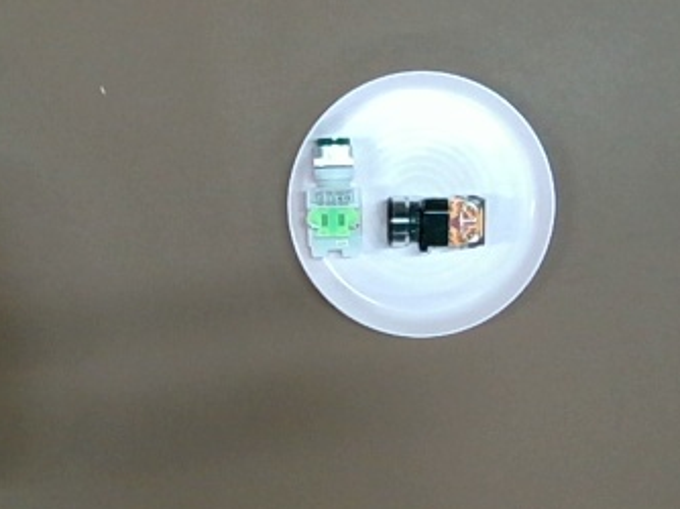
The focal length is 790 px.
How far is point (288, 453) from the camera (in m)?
0.585
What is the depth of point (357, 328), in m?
0.573
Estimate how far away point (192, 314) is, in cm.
58.1
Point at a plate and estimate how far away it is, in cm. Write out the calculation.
Pixel: (432, 133)
Edges: (288, 204), (554, 204)
Apparent size = 554 − 288 = 266 px
Actual size ≈ 18.5 cm
Distance = focal length × actual size ÷ apparent size = 790 × 18.5 ÷ 266 = 54.9 cm
